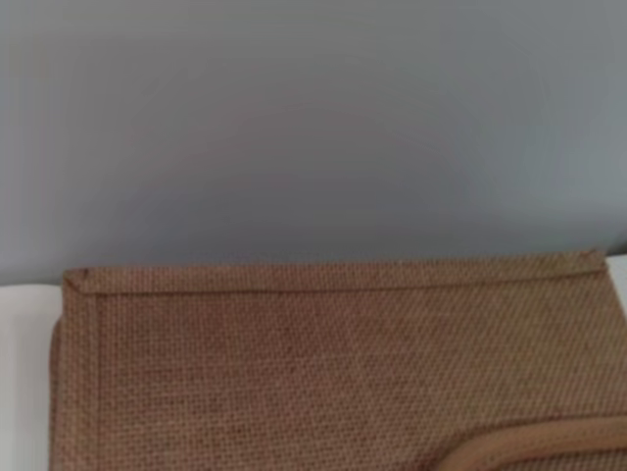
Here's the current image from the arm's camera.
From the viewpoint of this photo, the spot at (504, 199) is 289 mm away.
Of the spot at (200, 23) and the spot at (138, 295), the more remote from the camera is the spot at (138, 295).
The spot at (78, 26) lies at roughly 185 mm from the camera.
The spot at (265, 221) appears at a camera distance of 272 mm.
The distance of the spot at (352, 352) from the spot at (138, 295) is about 91 mm.
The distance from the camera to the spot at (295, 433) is 230 mm.
